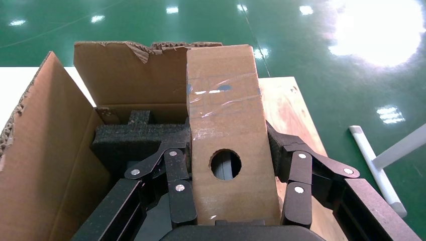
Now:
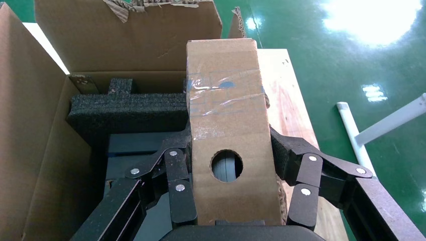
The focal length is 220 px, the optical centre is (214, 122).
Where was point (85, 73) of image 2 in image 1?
[109, 106]
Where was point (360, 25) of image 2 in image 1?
[365, 50]
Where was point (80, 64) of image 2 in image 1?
[106, 98]
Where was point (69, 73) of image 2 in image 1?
[95, 106]
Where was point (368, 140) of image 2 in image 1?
[387, 163]
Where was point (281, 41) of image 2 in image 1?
[288, 69]
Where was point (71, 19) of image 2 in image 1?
[100, 61]
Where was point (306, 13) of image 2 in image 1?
[311, 42]
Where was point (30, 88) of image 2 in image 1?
[64, 120]
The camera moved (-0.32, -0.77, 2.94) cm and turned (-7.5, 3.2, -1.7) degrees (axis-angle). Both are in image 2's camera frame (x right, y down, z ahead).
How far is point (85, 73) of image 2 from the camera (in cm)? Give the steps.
Same point in image 1: (109, 106)
Lens distortion: small
Without the rotation = (109, 106) rotated by (7.5, -3.2, 1.7) degrees = (92, 72)
Parallax in x = 92 - 85 = 7 px, too small to triangulate
Estimated depth ~ 39.6 cm
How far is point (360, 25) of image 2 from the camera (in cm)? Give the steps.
Same point in image 1: (365, 50)
Lens distortion: small
Without the rotation = (365, 50) rotated by (7.5, -3.2, 1.7) degrees = (357, 24)
Parallax in x = 357 - 360 = -3 px, too small to triangulate
Estimated depth ~ 179.7 cm
